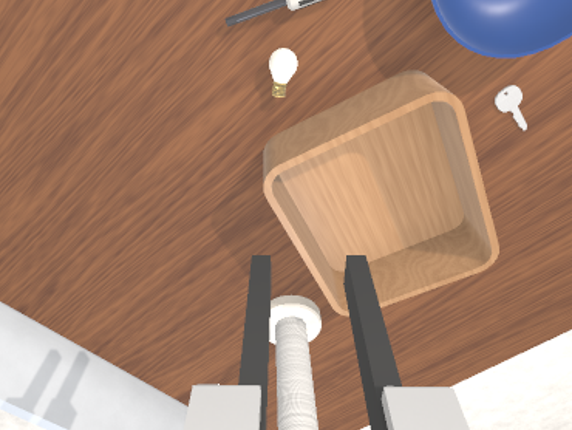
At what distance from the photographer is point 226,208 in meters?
0.498

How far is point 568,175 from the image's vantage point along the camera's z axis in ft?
1.631

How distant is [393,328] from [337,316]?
0.092 meters

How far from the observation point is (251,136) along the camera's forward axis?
45.2 centimetres

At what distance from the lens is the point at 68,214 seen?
0.493 metres

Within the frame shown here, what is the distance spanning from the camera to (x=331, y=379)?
688mm

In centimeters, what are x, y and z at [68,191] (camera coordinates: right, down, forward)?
(-25.7, -2.8, 47.6)

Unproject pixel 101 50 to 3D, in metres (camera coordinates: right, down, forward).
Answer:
(-0.180, -0.160, 0.397)

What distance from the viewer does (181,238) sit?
0.520 m

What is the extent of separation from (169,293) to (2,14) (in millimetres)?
367

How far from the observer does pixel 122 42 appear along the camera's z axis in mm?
394

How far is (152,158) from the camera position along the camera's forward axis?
45.9 centimetres

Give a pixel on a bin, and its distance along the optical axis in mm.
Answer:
(384, 191), 493 mm

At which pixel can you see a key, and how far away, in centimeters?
[510,102], 44.3 centimeters

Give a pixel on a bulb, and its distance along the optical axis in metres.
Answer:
(282, 70), 0.389 metres
